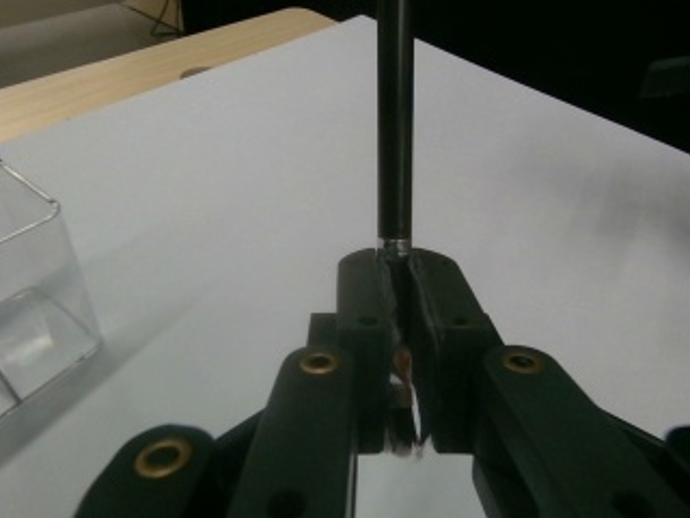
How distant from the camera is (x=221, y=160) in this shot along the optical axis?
1.134 feet

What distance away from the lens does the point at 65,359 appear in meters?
0.211

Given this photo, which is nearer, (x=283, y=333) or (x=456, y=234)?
(x=283, y=333)

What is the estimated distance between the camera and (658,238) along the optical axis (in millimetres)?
371

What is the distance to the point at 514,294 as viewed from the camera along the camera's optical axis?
0.302 meters

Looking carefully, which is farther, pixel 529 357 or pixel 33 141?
pixel 33 141

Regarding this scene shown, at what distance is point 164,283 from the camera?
0.855 ft

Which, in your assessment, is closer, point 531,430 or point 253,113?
point 531,430

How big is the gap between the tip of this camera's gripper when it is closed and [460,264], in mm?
209

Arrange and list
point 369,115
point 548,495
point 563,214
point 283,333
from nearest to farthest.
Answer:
point 548,495, point 283,333, point 563,214, point 369,115

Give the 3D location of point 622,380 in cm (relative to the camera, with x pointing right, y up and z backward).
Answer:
(16.0, -7.1, -26.7)

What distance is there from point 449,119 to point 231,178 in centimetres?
22.8

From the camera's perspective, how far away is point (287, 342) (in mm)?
248

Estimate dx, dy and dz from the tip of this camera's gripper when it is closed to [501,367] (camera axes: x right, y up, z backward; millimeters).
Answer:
(13, -9, 43)

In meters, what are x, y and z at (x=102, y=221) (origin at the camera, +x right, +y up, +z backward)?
(-0.147, 0.023, -0.284)

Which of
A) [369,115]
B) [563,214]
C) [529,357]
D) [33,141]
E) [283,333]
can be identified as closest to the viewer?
[529,357]

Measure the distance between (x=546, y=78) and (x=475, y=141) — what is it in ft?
2.170

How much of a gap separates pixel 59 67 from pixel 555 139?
70.19 inches

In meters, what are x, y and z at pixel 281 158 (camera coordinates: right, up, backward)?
(-0.049, 0.077, -0.360)

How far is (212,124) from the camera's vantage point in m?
0.376

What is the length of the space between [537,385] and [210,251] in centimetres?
24.3

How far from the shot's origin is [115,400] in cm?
21.1

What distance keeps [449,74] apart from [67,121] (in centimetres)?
37.9

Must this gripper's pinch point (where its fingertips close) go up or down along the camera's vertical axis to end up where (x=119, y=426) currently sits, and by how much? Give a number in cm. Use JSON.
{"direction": "down", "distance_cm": 6.5}

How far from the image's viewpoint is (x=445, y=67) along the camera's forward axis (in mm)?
529

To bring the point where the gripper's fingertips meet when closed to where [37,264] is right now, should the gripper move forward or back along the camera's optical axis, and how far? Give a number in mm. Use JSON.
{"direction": "forward", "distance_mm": 58}

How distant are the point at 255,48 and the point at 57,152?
0.282 metres
